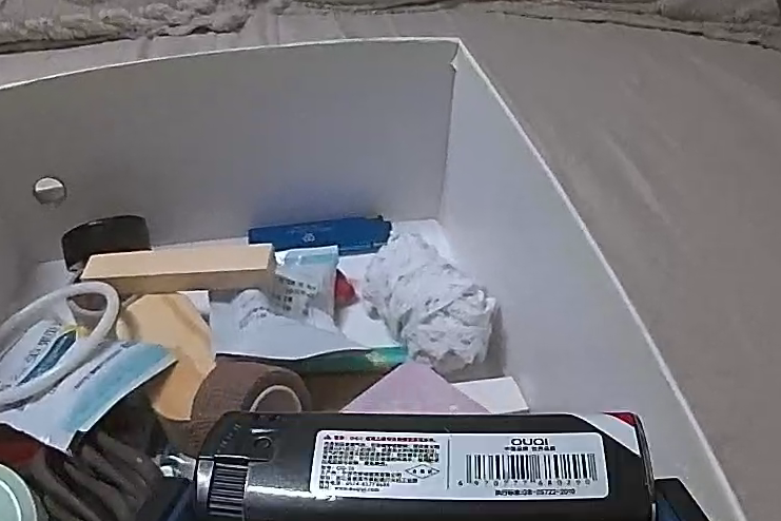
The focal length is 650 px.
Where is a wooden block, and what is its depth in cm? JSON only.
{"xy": [228, 267], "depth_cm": 28.2}
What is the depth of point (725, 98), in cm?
58.5
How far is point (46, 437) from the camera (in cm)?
20.5
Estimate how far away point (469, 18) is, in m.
0.663
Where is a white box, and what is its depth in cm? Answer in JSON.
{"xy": [221, 142], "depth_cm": 31.8}
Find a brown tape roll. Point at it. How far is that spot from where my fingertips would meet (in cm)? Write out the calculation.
Where the fingertips would meet: at (429, 494), depth ≈ 12.9 cm
Brown tape roll: at (239, 386), depth ≈ 22.9 cm
Forward = object depth − fingertip depth = 22.9 − 12.9 = 10.0 cm
Right of the fingertips ≈ -6.8 cm
Down from the fingertips ≈ -1.0 cm
Distance = √(forward² + right² + down²) = √(10.0² + (-6.8)² + (-1.0)²) = 12.1 cm
